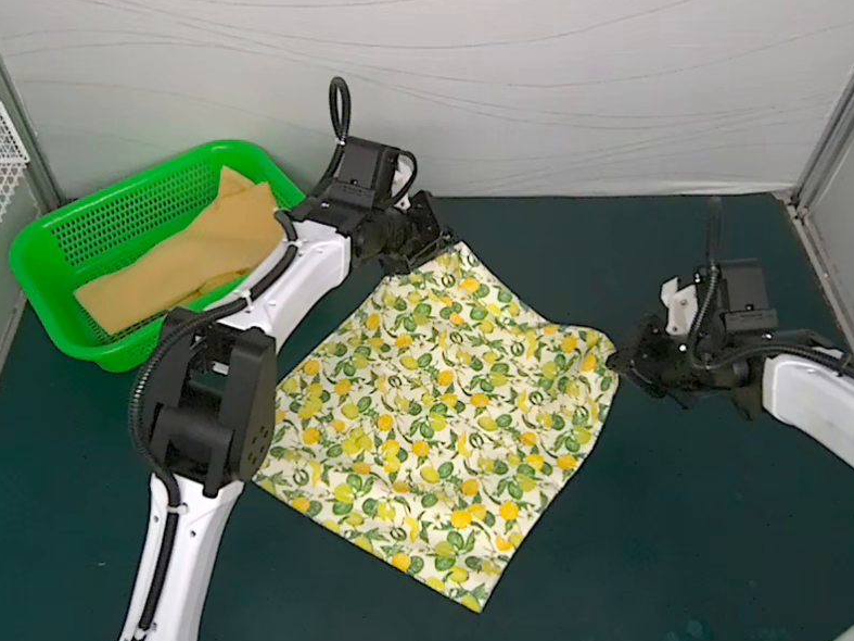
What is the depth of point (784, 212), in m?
1.249
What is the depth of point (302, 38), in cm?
106.5
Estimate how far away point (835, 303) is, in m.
1.151
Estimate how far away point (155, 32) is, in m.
1.047
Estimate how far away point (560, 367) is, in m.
1.008
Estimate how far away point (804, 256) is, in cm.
119.4
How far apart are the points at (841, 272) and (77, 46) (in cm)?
115.7
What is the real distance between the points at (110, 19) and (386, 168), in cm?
44.9
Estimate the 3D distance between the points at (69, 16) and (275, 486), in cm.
64.7
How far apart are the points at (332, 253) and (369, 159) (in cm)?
13.7
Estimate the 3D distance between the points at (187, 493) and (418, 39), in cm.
68.3
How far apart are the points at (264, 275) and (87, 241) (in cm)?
54.5
